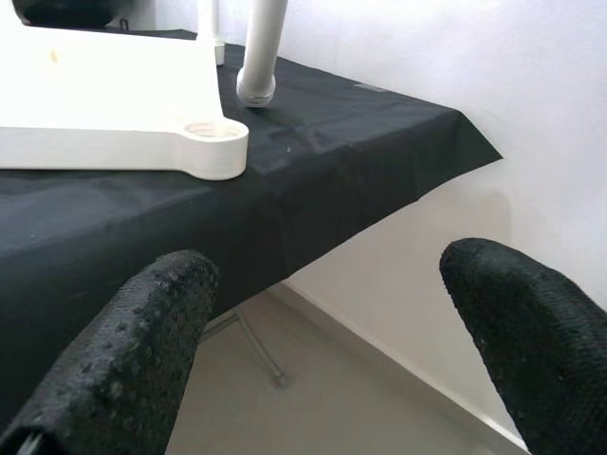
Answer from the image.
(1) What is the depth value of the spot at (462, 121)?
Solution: Approximately 606 millimeters.
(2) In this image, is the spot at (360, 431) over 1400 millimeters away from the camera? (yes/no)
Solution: No.
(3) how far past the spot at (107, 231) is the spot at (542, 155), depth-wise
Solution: Approximately 304 millimeters.
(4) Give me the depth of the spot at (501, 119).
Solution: Approximately 588 millimeters.
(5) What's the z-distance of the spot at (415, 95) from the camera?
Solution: Approximately 668 millimeters.
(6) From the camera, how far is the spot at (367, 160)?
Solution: Approximately 455 millimeters.
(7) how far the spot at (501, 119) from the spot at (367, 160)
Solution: Approximately 276 millimeters.
